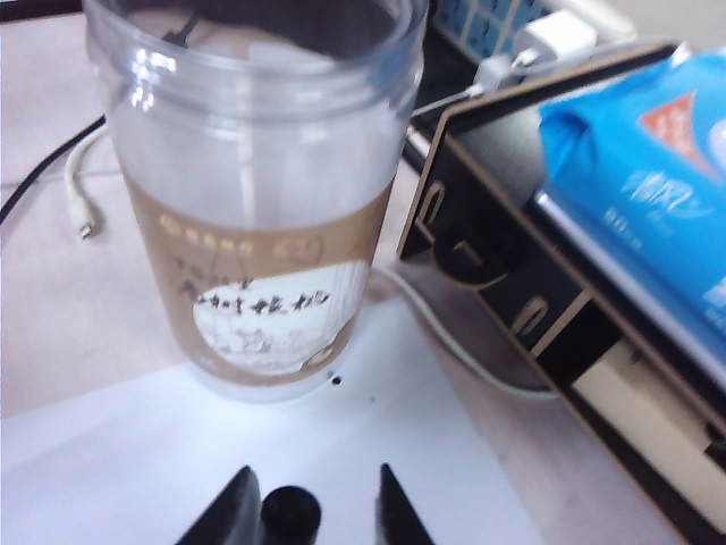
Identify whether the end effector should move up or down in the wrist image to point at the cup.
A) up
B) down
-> A
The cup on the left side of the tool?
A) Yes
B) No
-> A
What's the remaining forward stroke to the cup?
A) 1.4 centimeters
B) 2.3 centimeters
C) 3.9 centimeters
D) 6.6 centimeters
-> D
